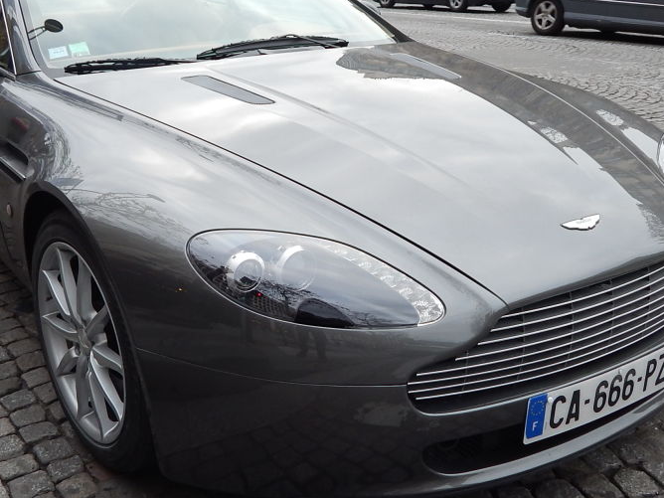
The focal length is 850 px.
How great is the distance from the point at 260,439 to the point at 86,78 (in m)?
1.50

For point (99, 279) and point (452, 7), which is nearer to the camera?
point (99, 279)

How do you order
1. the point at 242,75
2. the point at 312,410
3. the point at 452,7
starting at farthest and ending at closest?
1. the point at 452,7
2. the point at 242,75
3. the point at 312,410

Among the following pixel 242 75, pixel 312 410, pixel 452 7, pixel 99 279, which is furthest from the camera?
pixel 452 7

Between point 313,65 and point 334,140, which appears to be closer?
point 334,140

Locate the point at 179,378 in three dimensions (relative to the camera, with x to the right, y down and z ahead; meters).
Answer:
(-0.35, 0.30, 1.93)

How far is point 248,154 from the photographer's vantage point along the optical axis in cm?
220

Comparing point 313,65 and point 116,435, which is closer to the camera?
point 116,435

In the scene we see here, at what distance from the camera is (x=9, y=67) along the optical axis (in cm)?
301

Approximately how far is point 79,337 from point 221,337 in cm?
72

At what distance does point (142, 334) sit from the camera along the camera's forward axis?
77.8 inches

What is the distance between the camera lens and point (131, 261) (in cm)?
199

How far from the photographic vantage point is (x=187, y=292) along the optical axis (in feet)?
6.13

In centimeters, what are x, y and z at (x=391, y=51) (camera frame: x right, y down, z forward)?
(23, -79, 338)

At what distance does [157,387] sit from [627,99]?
7.02 metres

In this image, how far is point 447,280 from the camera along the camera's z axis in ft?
6.01

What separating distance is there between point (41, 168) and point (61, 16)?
901mm

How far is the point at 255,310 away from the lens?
1791 mm

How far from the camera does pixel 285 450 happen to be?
1.88 meters

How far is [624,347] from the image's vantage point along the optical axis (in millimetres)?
2108

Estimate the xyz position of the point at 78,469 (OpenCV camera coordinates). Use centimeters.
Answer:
(-74, 64, 243)

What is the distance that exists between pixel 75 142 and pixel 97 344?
59 cm

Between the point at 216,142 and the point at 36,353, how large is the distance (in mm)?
1369
